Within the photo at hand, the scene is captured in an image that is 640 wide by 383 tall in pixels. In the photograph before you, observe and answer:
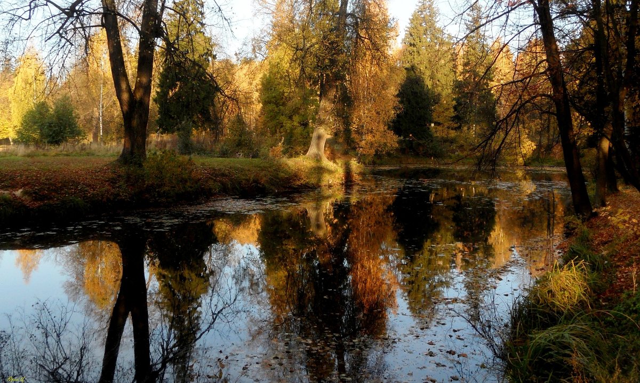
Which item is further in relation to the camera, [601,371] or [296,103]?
[296,103]

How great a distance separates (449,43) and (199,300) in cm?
754

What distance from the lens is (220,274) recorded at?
332 inches

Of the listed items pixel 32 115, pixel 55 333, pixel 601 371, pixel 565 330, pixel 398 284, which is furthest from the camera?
pixel 32 115

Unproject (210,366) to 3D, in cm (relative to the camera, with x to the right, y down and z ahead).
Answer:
(-120, 191, 486)

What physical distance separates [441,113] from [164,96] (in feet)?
92.5

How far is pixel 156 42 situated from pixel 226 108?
3.41 meters

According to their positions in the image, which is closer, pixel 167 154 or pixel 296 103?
pixel 167 154

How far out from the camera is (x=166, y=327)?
5891 mm

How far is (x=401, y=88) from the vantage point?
42.4 m

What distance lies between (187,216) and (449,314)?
31.8ft

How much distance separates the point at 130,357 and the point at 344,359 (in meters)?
2.42

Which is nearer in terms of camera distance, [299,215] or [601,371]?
[601,371]

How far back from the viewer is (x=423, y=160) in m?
46.3

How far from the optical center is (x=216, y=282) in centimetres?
793

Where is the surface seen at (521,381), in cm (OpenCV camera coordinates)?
(192, 181, 423)

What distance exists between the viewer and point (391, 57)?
1105 inches

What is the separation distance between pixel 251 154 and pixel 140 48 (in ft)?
51.5

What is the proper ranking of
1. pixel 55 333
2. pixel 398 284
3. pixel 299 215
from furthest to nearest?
1. pixel 299 215
2. pixel 398 284
3. pixel 55 333

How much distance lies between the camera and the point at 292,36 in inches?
909

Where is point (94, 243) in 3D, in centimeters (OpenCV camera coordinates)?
(-522, 121, 1031)

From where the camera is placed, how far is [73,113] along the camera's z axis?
91.4ft

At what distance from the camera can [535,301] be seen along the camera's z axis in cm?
590
